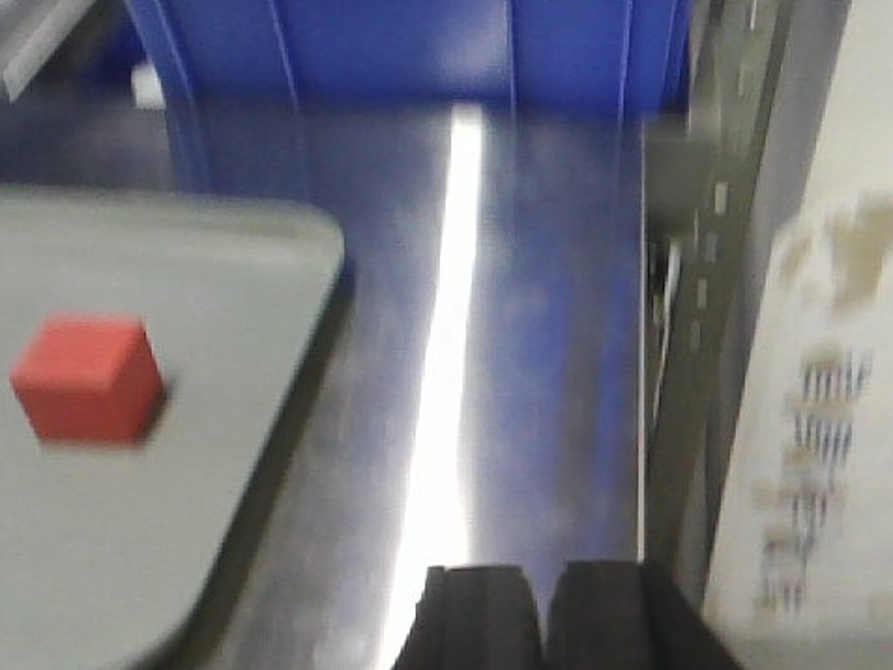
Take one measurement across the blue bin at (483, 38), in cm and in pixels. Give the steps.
Actual span ≈ 32.4 cm
Edge pixels: (143, 38), (686, 38)
Span in pixels = 686 − 143 = 543 px
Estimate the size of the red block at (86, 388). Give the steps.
Actual span ≈ 4.6 cm
Edge pixels: (85, 441), (89, 318)
Span in pixels = √((89 − 85)² + (441 − 318)²) = 123 px
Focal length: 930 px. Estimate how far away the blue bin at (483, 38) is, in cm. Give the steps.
Depth = focal length × actual span / span in pixels = 930 × 32.4 / 543 = 55.5 cm
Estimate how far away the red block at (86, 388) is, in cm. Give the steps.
Depth = focal length × actual span / span in pixels = 930 × 4.6 / 123 = 34.8 cm
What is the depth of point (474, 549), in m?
0.324
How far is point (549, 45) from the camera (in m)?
0.545
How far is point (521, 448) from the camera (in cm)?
35.9
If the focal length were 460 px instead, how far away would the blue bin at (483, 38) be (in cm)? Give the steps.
Depth = focal length × actual span / span in pixels = 460 × 32.4 / 543 = 27.4 cm
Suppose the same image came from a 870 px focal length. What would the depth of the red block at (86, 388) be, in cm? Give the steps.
Depth = focal length × actual span / span in pixels = 870 × 4.6 / 123 = 32.5 cm
